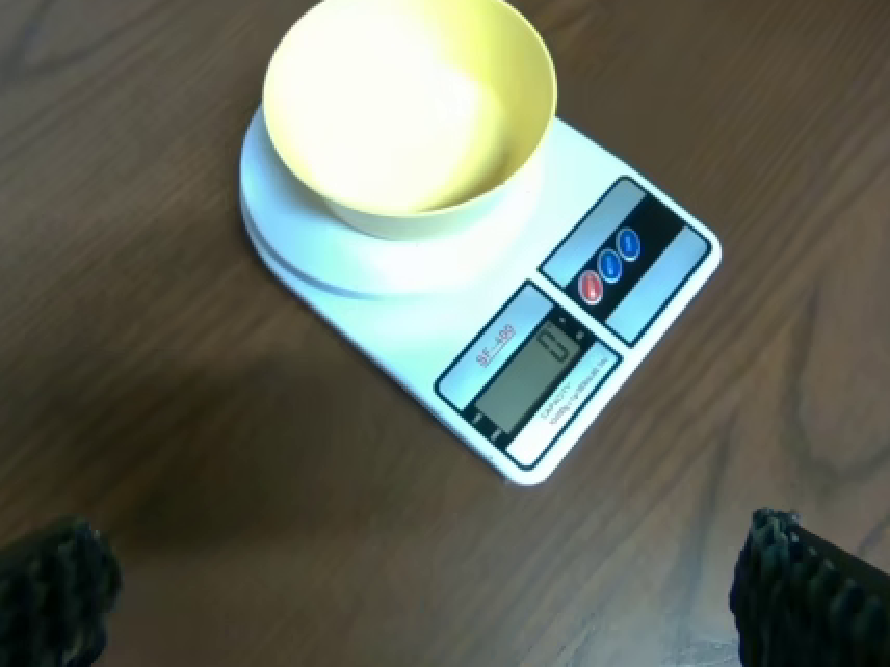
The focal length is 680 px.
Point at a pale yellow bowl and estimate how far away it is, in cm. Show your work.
Position in the image: (412, 86)
Edges: (324, 196), (507, 3)
Apparent size = sqrt((507 - 324)**2 + (196 - 3)**2) = 266 px
Physical size ~ 11.3 cm
Distance = focal length * physical size / apparent size = 680 * 11.3 / 266 = 28.9 cm
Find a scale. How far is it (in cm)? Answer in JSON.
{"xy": [510, 312], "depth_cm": 30.2}
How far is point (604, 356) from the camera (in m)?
0.298
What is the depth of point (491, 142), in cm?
30.5
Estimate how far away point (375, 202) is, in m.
0.296
